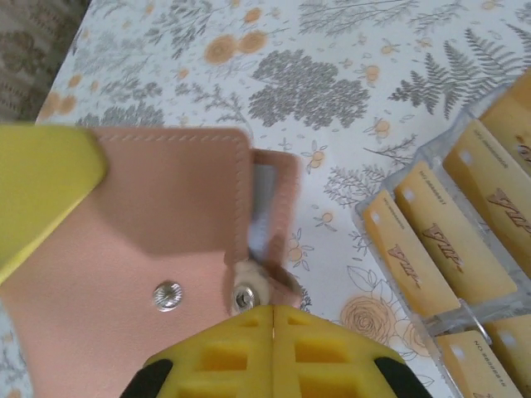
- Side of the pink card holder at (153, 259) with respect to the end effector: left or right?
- Left.
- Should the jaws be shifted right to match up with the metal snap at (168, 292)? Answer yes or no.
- No.
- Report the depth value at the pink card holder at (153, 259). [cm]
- ~8.6 cm.
